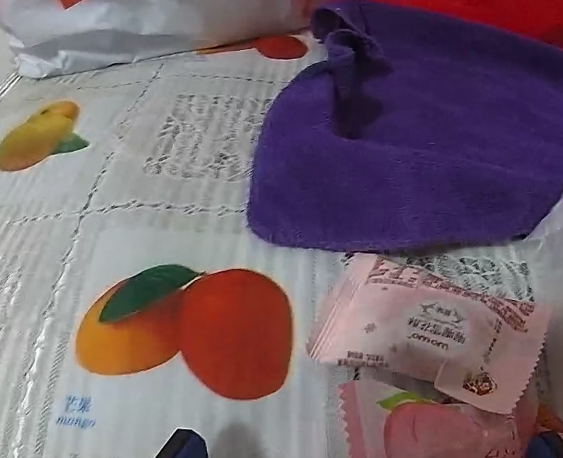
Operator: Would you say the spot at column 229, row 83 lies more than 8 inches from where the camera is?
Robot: Yes.
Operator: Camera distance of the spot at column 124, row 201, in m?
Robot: Roughly 0.194 metres.
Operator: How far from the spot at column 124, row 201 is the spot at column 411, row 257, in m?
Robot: Roughly 0.133 metres.
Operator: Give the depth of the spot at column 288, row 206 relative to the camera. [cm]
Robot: Roughly 17.0 centimetres.
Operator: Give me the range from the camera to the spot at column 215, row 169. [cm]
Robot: Roughly 20.8 centimetres.
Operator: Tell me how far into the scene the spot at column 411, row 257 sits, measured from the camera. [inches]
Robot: Roughly 6.7 inches.
